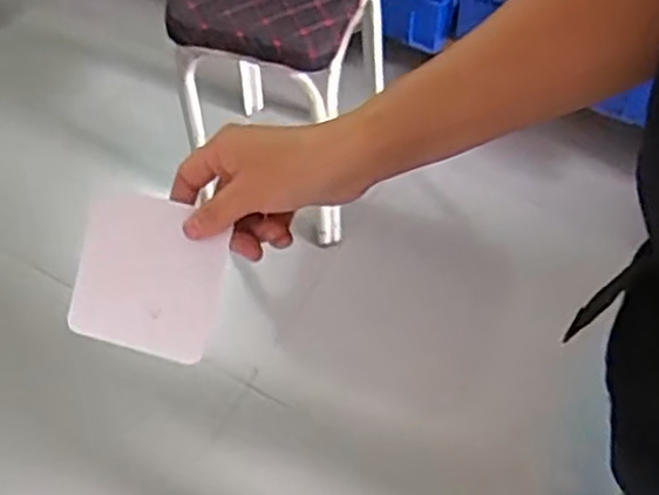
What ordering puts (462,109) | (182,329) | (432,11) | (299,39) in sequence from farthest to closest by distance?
(432,11)
(299,39)
(182,329)
(462,109)

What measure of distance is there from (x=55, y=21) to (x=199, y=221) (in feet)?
4.955

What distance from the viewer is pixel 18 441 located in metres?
1.530

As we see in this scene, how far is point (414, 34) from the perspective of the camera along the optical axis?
1.564m

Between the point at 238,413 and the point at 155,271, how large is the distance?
863 millimetres

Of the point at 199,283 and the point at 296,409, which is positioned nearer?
the point at 199,283

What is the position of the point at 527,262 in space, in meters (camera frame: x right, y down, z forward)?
(0.345, 0.027, 1.429)

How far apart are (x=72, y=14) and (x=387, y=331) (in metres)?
1.037

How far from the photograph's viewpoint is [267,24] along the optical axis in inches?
45.16

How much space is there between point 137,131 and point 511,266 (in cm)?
81.4

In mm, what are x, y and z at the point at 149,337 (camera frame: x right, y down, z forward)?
(-108, 54, 463)

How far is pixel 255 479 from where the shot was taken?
1.220 metres

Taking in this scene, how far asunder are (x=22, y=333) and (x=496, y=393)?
0.966 metres

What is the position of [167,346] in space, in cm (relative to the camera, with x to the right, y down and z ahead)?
(-9.7, 5.9, 46.4)

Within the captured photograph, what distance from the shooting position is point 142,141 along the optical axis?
1672mm

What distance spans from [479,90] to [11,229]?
1399mm

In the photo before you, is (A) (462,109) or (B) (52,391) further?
(B) (52,391)

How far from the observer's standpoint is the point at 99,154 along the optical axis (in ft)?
5.431

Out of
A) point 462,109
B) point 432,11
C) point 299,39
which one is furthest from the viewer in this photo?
point 432,11

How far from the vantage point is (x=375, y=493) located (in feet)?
4.080

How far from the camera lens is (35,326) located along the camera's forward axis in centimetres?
163.2

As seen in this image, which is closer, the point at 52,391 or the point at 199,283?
the point at 199,283

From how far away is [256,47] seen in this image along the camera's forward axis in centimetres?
116.1
